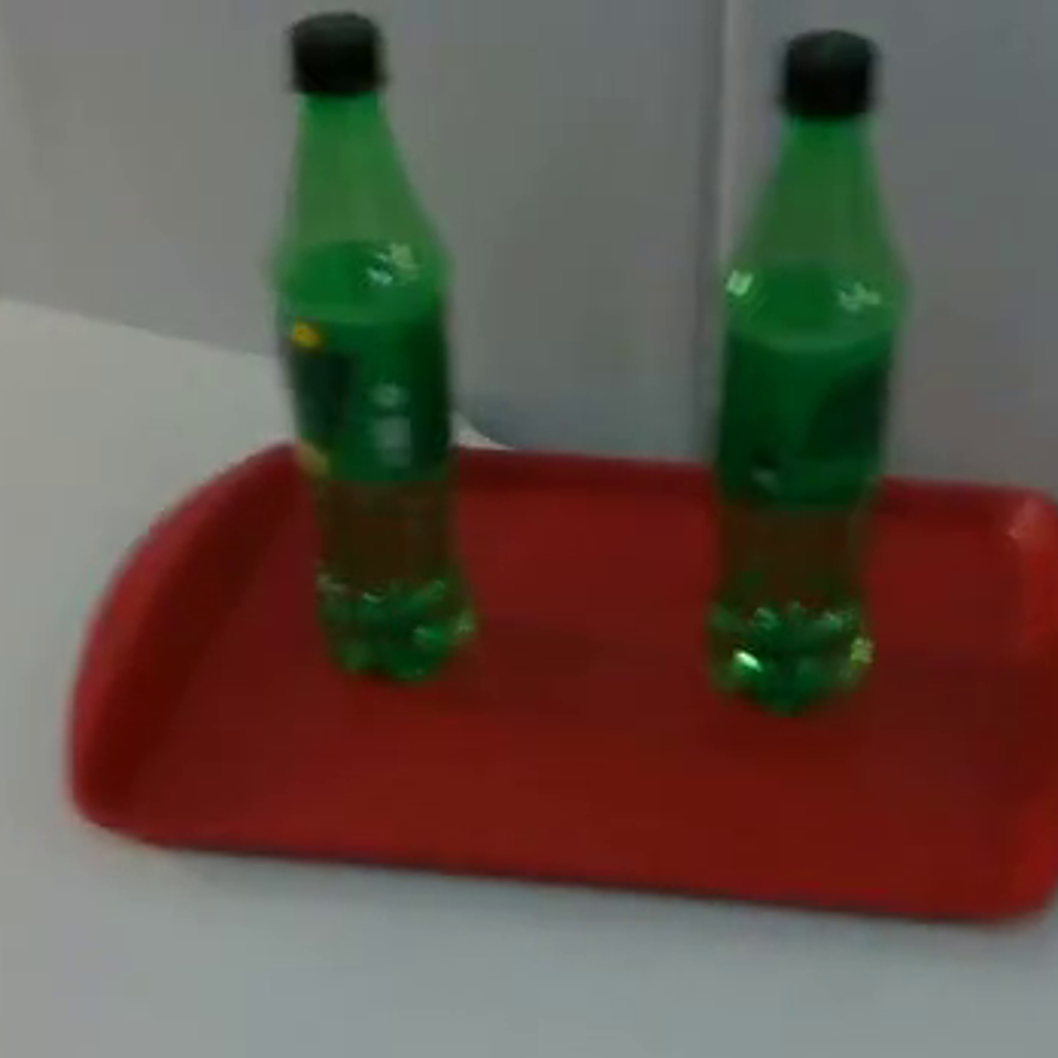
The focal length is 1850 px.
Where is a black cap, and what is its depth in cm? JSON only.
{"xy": [828, 62], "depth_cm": 56.5}
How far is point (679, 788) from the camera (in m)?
0.668
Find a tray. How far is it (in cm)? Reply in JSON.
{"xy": [579, 752], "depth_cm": 68.4}
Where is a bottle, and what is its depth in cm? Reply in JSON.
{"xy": [813, 290], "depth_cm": 59.5}
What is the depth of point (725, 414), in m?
0.634
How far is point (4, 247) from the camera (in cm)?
94.6
